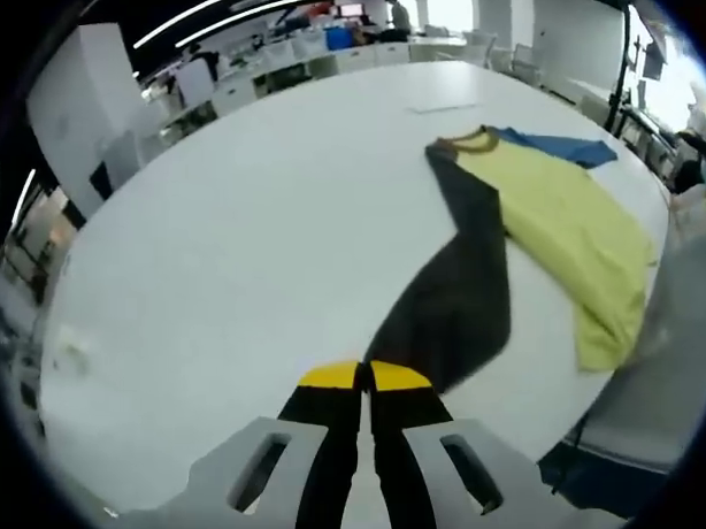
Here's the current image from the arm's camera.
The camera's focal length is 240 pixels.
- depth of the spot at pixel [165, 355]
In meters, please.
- Roughly 0.223 meters.
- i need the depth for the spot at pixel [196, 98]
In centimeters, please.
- Roughly 143.8 centimeters.
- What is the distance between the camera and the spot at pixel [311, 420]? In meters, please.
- Roughly 0.066 meters.
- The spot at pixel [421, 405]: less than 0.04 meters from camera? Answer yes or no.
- No.
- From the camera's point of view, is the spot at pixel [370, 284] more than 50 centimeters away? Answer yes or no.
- No.
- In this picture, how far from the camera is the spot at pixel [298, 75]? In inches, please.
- Roughly 93.5 inches.
